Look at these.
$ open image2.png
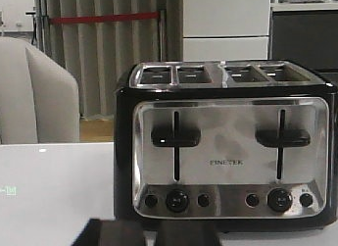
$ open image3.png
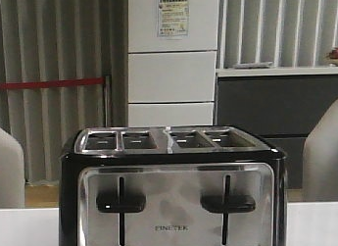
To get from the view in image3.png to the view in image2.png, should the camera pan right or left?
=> left
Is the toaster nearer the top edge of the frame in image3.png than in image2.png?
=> no
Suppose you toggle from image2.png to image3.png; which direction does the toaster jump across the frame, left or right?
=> left
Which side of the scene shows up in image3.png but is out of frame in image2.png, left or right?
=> right
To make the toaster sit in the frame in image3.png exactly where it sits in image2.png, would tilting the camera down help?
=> yes
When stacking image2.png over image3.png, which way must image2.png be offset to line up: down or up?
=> down
